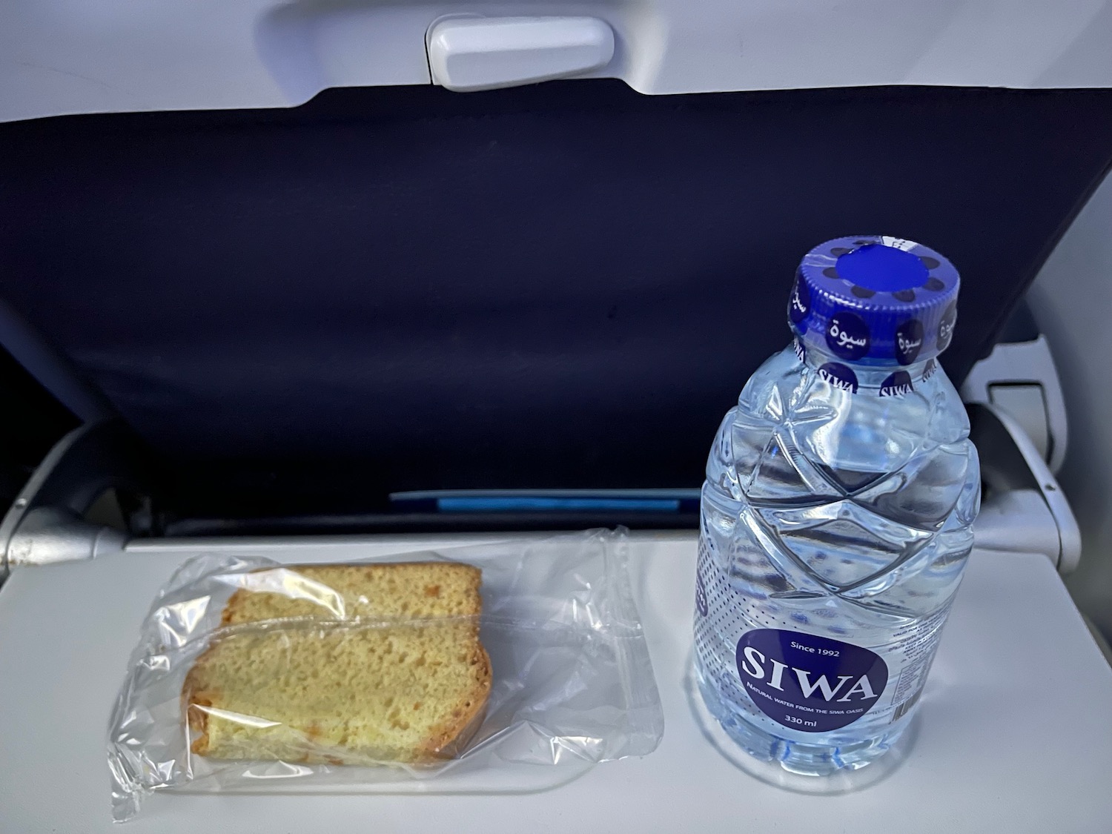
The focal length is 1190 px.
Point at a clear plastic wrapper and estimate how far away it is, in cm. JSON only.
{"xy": [299, 615], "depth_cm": 37.6}
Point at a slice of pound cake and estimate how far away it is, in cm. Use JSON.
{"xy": [342, 666], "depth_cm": 35.9}
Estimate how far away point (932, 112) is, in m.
0.323
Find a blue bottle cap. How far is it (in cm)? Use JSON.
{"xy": [874, 302], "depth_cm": 25.6}
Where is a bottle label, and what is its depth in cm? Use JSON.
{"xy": [804, 660], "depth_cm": 30.4}
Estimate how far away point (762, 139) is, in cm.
33.0
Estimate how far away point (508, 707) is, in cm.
35.7
